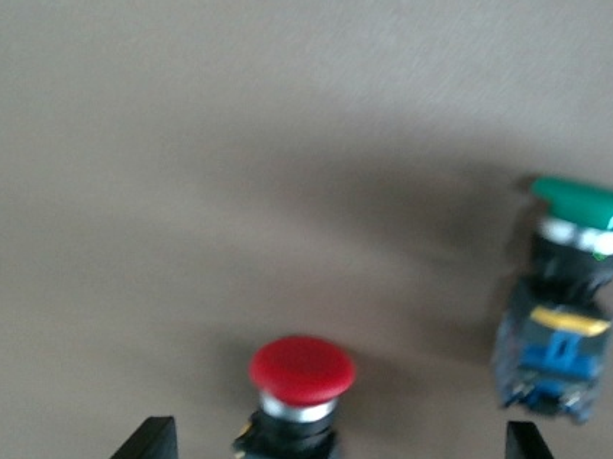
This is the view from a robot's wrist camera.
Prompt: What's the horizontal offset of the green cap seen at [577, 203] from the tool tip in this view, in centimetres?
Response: 7.3 cm to the right

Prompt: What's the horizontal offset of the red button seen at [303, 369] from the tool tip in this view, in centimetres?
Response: 1.8 cm to the left

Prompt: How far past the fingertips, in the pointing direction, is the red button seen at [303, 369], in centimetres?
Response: about 4.6 cm

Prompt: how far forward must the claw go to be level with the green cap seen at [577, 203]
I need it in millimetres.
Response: about 23 mm

